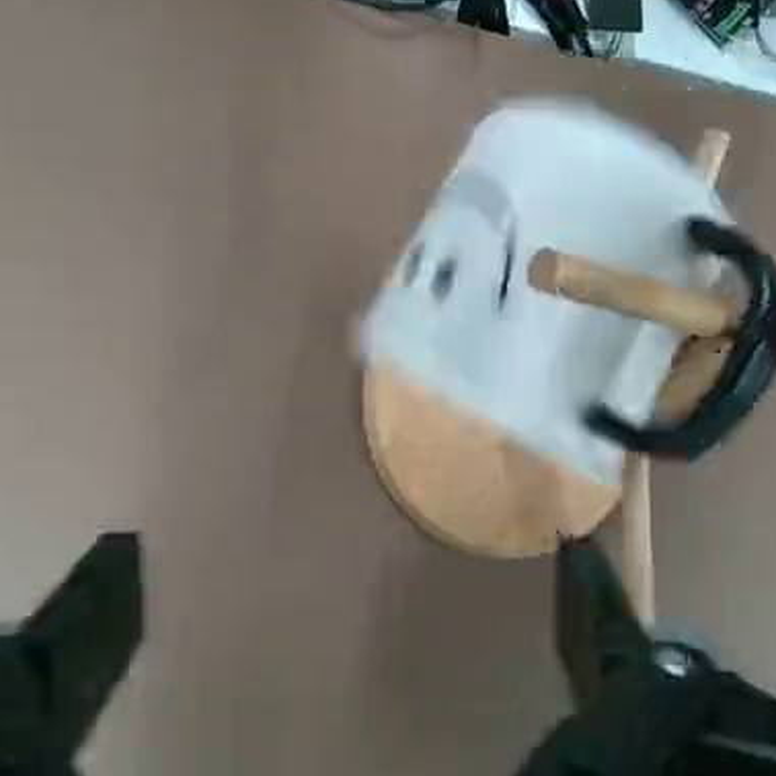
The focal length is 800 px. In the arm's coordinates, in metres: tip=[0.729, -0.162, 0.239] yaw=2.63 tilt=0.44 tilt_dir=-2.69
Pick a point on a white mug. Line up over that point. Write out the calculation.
White mug: at (553, 173)
Spot straight below the gripper: (258, 514)
Error right in the picture: about 0.055 m
Error up in the picture: about 0.093 m
Picture right, in the arm's axes = (cos(yaw), sin(yaw)) = (cos(2.63), sin(2.63)) = (-0.872, 0.490)
Picture up, in the arm's axes = (-sin(yaw), cos(yaw)) = (-0.490, -0.872)
Move = error right * picture right + error up * picture up = 0.055 * (-0.872, 0.490) + 0.093 * (-0.490, -0.872) = (-0.094, -0.054) m
New position = tip + move = (0.729, -0.162) + (-0.094, -0.054) = (0.635, -0.216) m
Distance to move = sqrt((-0.094)^2 + (-0.054)^2) = 0.108 m
Lined up before the move (within 0.02 m)? 0.108 >= 0.02, so no
